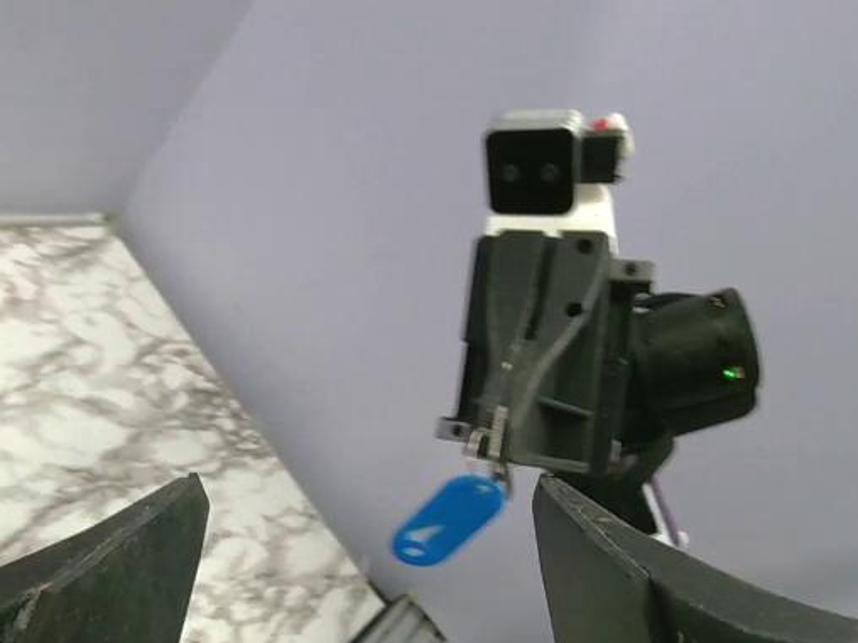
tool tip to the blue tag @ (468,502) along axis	32 millimetres
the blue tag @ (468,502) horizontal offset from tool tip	29 millimetres right
